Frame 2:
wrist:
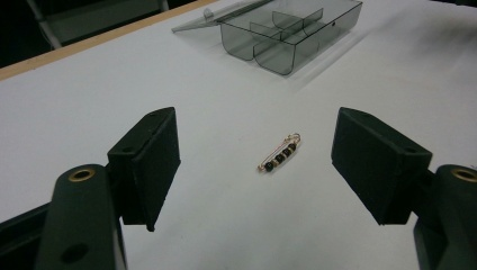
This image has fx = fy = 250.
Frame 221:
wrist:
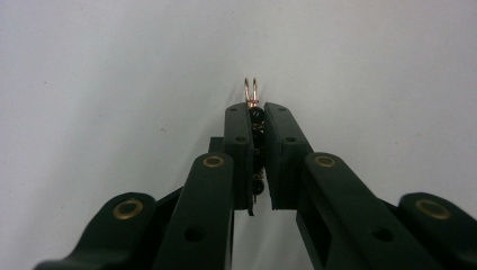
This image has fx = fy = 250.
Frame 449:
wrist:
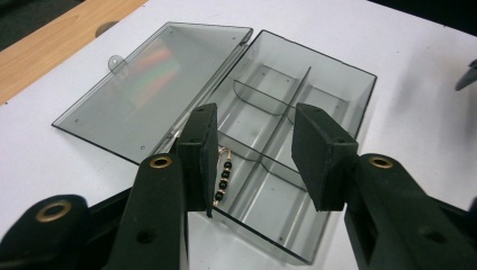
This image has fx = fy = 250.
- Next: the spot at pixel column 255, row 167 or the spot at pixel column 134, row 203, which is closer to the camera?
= spot at pixel column 134, row 203
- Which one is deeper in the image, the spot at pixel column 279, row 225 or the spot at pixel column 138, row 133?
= spot at pixel column 138, row 133
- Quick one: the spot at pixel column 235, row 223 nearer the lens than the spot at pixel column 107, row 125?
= Yes.
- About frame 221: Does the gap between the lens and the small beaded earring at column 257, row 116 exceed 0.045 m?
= Yes.
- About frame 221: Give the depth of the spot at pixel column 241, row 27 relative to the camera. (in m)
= 0.123
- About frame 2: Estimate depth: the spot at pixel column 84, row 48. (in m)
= 0.430
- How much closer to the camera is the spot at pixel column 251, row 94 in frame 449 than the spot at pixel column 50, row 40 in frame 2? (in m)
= 1.165
